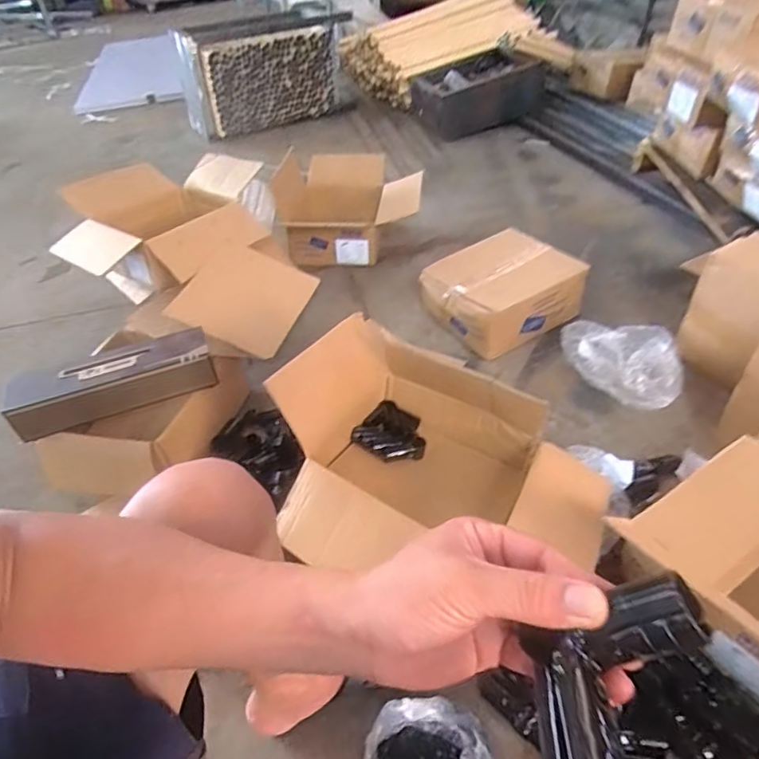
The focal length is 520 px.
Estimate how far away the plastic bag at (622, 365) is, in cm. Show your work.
Edges: (567, 361), (681, 361)
True size ≈ 24.3 cm
Apparent size = 681 − 567 = 114 px
Distance from the camera = focal length × true size / apparent size = 520 × 24.3 / 114 = 110.8 cm
